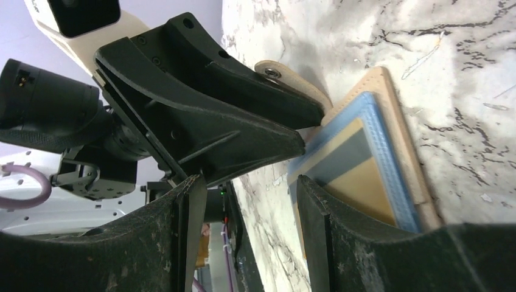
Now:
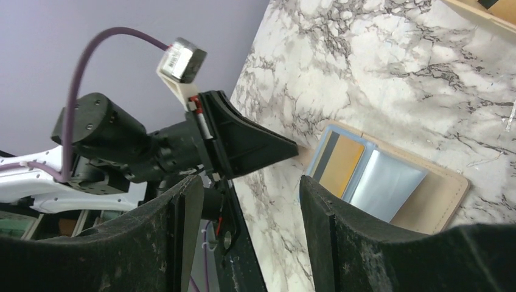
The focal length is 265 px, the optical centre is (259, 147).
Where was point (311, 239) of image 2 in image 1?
on the gripper
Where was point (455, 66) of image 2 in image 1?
out of view
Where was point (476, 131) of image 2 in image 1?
[404, 15]
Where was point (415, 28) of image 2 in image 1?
out of view
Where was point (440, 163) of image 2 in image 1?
[373, 88]
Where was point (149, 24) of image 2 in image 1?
hidden
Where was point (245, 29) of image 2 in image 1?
[213, 13]
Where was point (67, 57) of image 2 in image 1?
hidden
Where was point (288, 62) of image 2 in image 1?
[241, 30]
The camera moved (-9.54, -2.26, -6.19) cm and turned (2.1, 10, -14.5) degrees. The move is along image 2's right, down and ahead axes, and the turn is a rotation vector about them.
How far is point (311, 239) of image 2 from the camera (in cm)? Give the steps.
Match in image 1: it moves with the camera, so can't triangulate
Depth by eye ≈ 11.2 cm
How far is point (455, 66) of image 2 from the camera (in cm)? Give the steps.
Match in image 1: out of view, so can't triangulate
Depth by eye ≈ 19.2 cm
